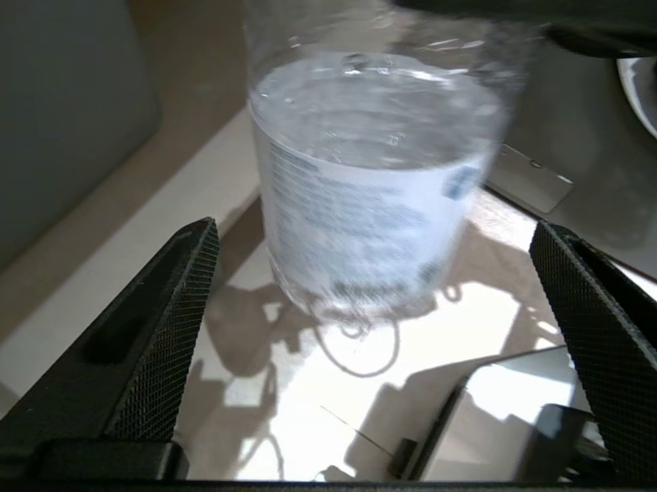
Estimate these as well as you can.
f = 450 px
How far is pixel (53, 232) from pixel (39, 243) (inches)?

0.5 in.

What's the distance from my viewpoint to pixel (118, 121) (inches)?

14.7 in.

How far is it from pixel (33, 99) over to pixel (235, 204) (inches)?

7.3 in.

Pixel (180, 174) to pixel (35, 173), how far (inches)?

5.6 in.

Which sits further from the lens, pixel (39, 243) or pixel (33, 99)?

Pixel (39, 243).

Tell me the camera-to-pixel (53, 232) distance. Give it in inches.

14.3 in.

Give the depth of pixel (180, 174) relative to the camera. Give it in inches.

17.8 in.

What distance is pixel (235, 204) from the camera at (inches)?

17.3 in.

